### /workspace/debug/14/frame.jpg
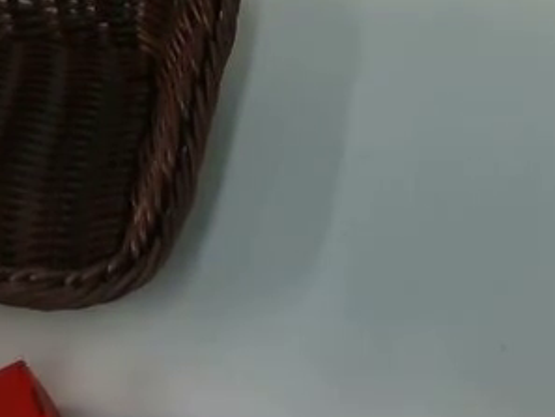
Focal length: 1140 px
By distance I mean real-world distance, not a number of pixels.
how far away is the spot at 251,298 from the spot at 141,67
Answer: Around 12.7 cm
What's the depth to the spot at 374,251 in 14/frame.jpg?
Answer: Around 50.2 cm
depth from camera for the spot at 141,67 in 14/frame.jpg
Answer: Around 54.7 cm
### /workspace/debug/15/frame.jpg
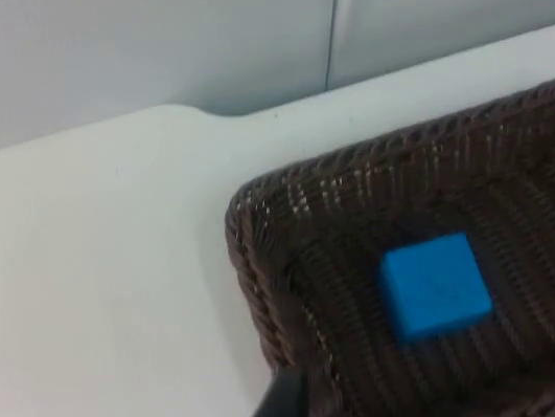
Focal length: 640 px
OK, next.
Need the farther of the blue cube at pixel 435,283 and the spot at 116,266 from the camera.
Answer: The spot at 116,266
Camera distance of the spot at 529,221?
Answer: Around 43.2 cm
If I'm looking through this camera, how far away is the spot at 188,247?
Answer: Around 44.6 cm
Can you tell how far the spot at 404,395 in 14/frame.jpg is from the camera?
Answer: Around 46.4 cm
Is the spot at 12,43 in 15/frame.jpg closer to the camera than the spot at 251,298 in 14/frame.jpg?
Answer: Yes
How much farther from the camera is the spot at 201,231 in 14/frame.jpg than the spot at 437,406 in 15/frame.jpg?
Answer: 13.3 cm
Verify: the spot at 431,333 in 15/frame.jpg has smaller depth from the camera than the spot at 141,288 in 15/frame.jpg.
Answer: Yes
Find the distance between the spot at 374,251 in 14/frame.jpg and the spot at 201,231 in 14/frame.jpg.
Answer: Around 7.9 cm
